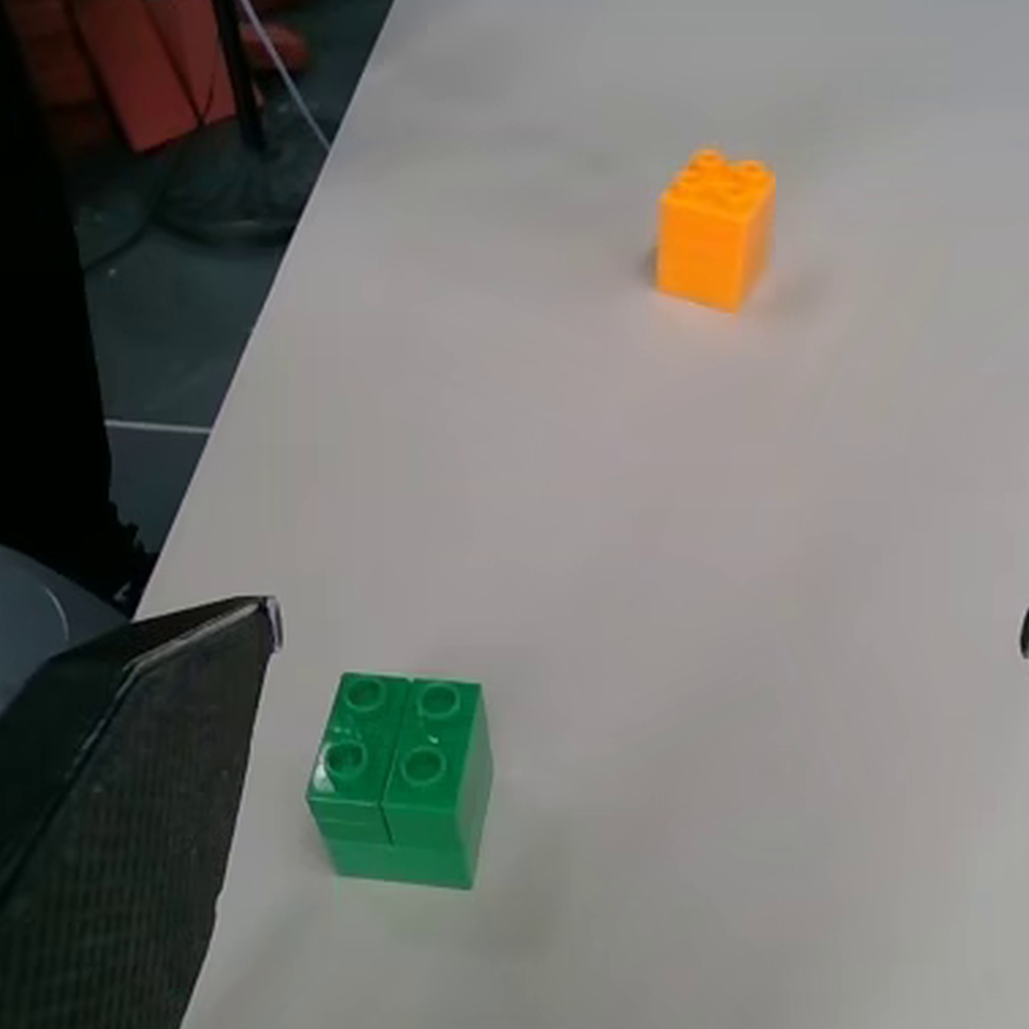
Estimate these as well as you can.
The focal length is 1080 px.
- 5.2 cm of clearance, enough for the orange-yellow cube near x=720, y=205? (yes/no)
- Yes.
